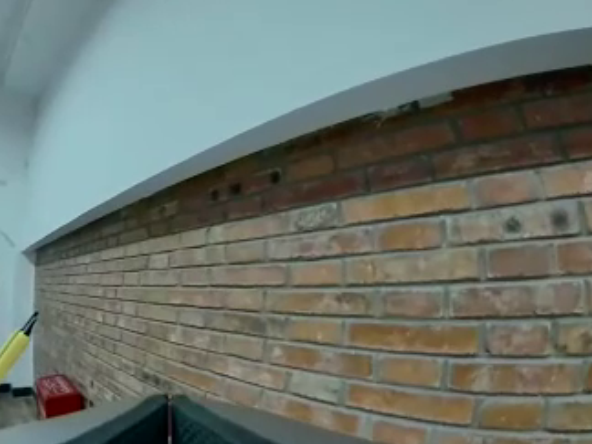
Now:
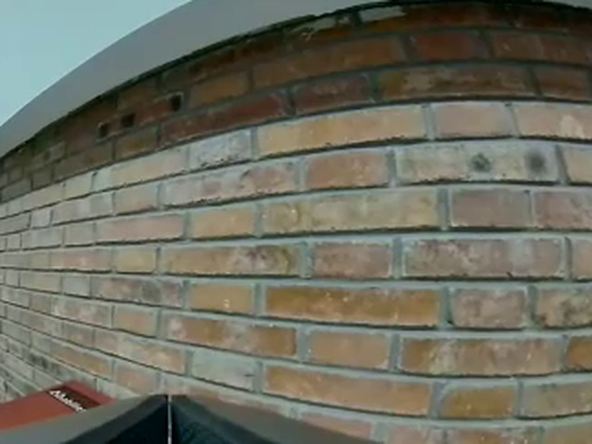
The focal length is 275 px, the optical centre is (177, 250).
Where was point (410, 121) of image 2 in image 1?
[457, 194]
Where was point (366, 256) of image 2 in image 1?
[423, 301]
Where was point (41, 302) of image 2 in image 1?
[158, 330]
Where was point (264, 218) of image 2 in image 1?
[347, 271]
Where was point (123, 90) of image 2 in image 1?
[230, 164]
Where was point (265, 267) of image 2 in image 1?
[349, 309]
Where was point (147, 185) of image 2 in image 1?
[254, 242]
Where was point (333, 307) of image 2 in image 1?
[399, 340]
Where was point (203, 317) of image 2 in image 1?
[300, 345]
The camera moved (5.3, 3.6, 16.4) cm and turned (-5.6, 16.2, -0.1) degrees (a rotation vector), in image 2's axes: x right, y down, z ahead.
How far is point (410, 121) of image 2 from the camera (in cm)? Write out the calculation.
In image 1: (457, 194)
Lens distortion: too large to triangulate
Depth by eye: about 26.9 cm
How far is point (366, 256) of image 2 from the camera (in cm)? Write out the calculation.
In image 1: (423, 301)
Lens distortion: too large to triangulate
Depth by eye: about 30.3 cm
